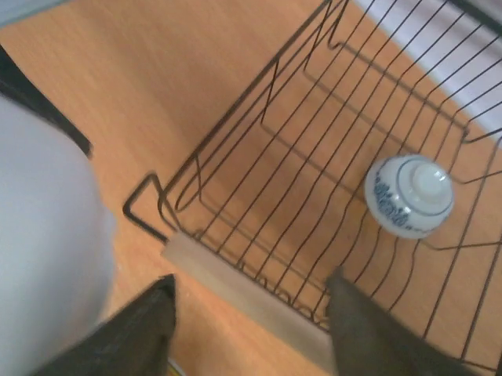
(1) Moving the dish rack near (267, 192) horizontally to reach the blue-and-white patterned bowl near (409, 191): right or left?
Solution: right
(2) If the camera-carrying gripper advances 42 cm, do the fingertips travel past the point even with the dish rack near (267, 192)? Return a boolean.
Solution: true
